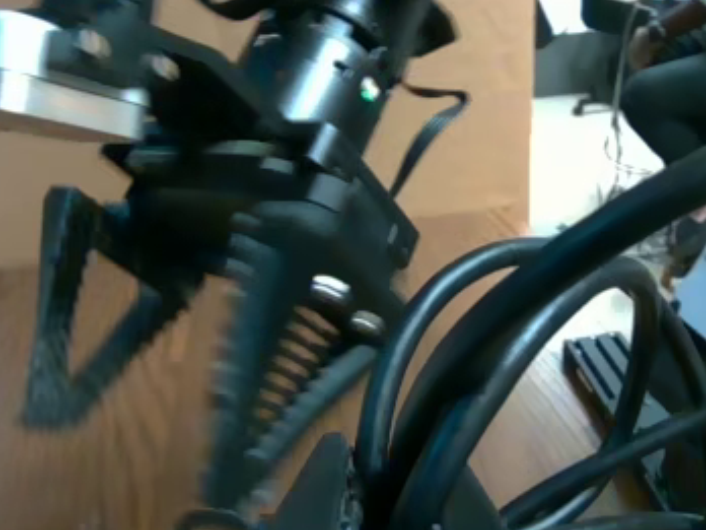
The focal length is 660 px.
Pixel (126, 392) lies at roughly 67.9 centimeters from the camera.
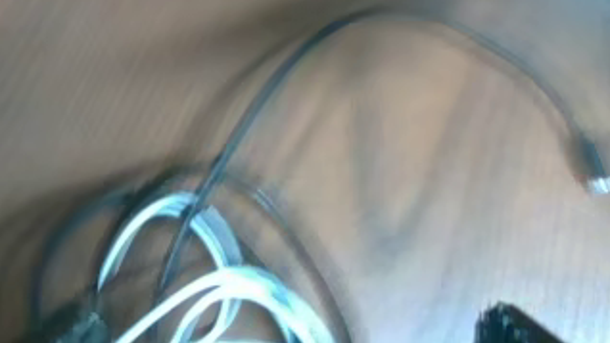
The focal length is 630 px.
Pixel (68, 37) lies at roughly 30.2 centimeters from the camera.
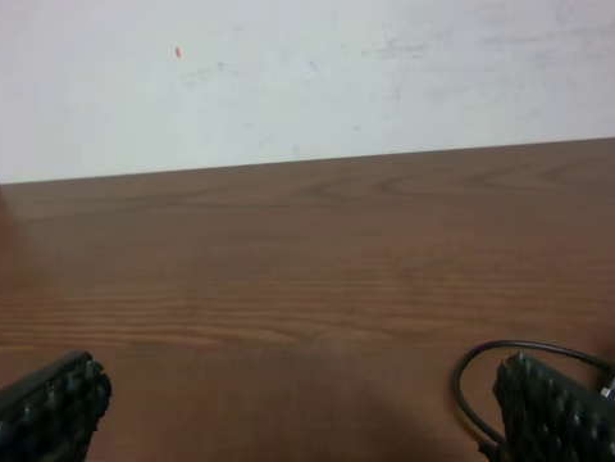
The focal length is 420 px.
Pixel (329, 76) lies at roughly 55.2 centimeters from the camera.
